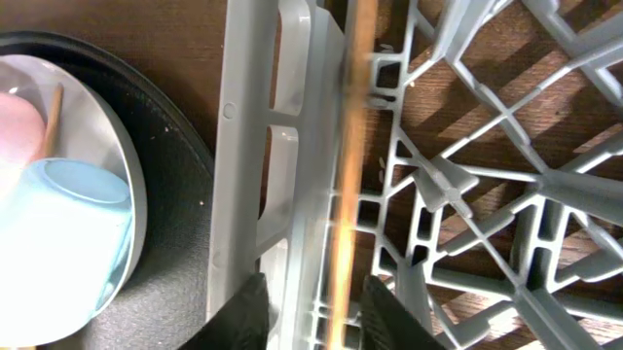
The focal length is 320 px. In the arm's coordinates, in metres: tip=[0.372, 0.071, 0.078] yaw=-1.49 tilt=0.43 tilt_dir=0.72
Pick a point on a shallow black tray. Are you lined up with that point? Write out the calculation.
Shallow black tray: at (154, 315)
Spot straight below the gripper: (344, 233)
Offset right in the picture ≈ -0.139 m
Offset up in the picture ≈ -0.075 m
Picture right, in the arm's axes = (cos(yaw), sin(yaw)) = (cos(-1.49), sin(-1.49)) = (0.081, -0.997)
Picture up, in the arm's axes = (-sin(yaw), cos(yaw)) = (0.997, 0.081)
Move = offset right × picture right + offset up × picture up = -0.139 × (0.081, -0.997) + (-0.075) × (0.997, 0.081) = (-0.086, 0.133) m
New position = tip + move = (0.372, 0.071) + (-0.086, 0.133) = (0.286, 0.204) m
Distance to move = √((-0.086)² + 0.133²) = 0.158 m
Lined up (within 0.02 m)? 0.158 ≥ 0.02, so no
